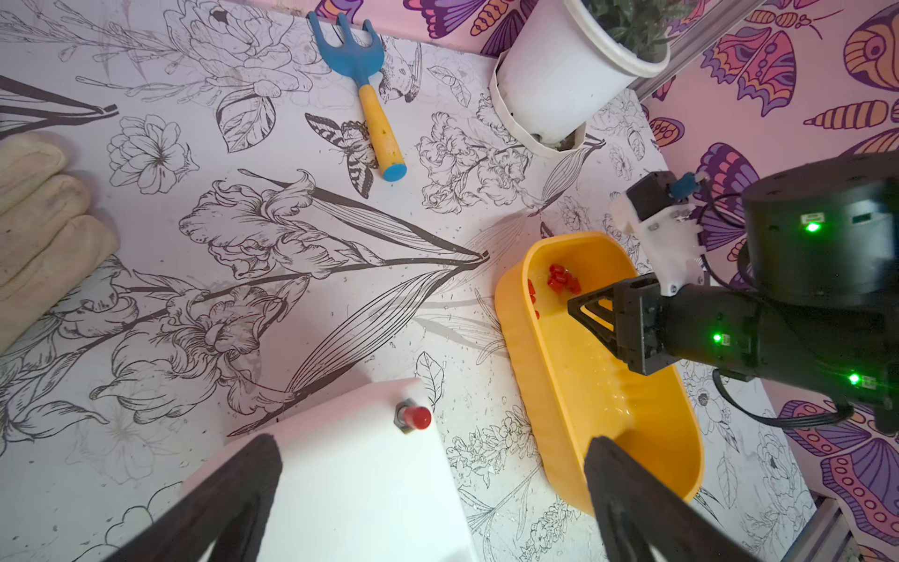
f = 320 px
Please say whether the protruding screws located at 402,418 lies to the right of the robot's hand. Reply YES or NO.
NO
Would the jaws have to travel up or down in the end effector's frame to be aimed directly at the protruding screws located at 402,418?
down
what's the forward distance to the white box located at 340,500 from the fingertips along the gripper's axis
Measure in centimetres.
1.9 centimetres
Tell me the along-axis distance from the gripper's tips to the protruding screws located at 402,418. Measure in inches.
1.9 inches
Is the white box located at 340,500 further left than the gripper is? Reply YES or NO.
YES
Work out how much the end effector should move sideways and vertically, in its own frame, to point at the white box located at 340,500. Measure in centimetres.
left: 4.1 centimetres, then down: 5.6 centimetres
